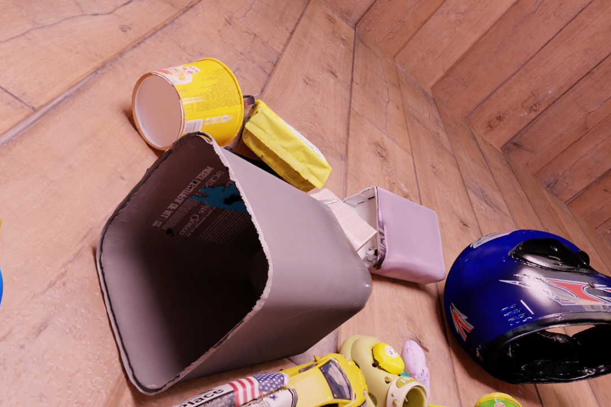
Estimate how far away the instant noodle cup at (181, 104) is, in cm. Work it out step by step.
Endpoints: (131, 104), (245, 104)
Real size: about 16.5 cm
Size in the image = 245 - 131 = 114 px
Focal length: about 520 px
Depth = focal length * real size / size in the image = 520 * 16.5 / 114 = 75.3 cm
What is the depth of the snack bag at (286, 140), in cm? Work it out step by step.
Endpoints: (246, 118), (324, 185)
Real size: about 17.8 cm
Size in the image = sqrt((324 - 246)^2 + (185 - 118)^2) = 103 px
Depth = focal length * real size / size in the image = 520 * 17.8 / 103 = 89.9 cm
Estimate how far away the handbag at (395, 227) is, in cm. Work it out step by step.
Endpoints: (343, 199), (444, 279)
Real size: about 23.1 cm
Size in the image = sqrt((444 - 343)^2 + (279 - 199)^2) = 129 px
Depth = focal length * real size / size in the image = 520 * 23.1 / 129 = 93.1 cm
